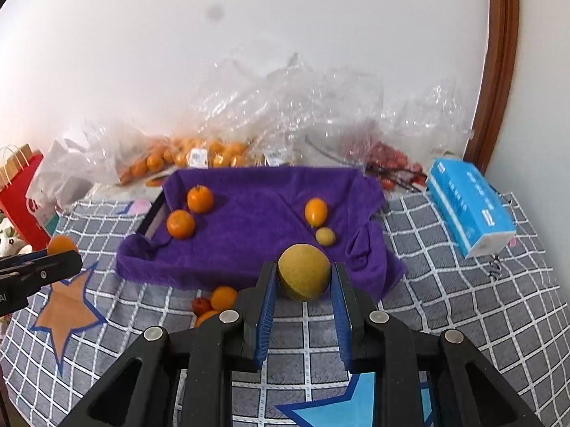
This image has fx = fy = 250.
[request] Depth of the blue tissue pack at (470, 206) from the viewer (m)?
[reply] approx. 0.282m
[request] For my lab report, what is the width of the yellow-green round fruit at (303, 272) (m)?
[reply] approx. 0.023m
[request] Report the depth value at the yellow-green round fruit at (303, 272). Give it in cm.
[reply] approx. 10.4cm
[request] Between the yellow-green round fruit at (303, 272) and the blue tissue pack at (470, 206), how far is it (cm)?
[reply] approx. 28.5cm
